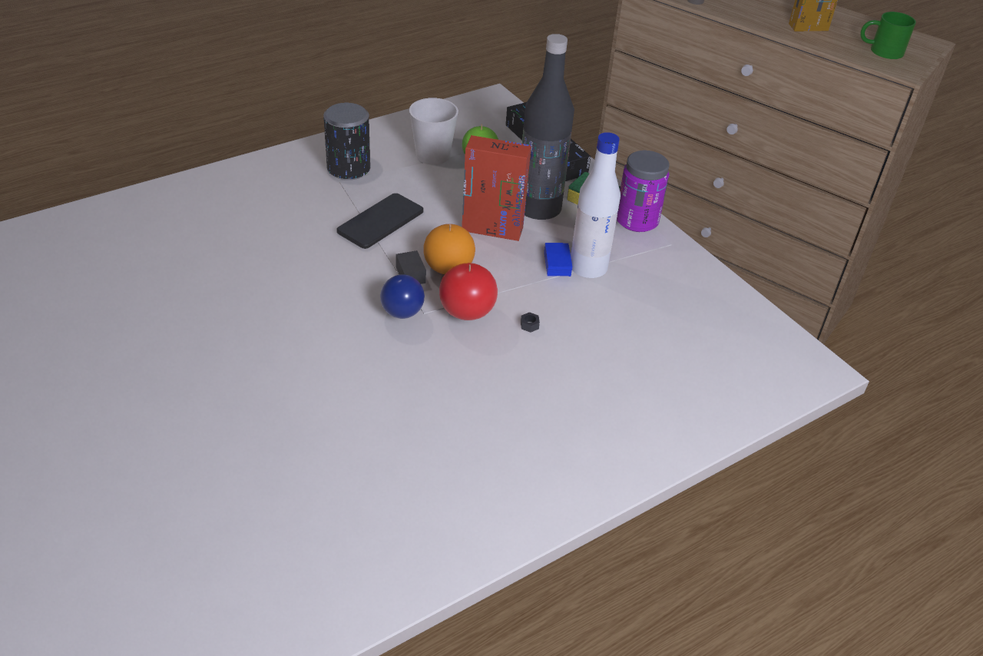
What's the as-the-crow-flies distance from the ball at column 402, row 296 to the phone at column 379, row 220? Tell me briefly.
~0.8 ft
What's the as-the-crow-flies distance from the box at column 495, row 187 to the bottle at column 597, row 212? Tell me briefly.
~0.6 ft
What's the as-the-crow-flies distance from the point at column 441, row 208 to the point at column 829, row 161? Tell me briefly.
~4.1 ft
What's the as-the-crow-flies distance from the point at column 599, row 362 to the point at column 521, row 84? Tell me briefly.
~8.5 ft
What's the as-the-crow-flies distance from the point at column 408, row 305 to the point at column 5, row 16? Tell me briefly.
~11.1 ft
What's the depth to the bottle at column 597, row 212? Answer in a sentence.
It's 4.8 ft away.
